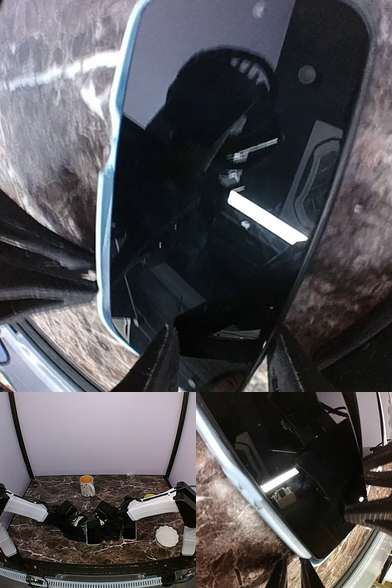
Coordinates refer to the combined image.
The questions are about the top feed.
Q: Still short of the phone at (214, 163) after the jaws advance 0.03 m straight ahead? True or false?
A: False.
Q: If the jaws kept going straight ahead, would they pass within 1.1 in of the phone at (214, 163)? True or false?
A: False.
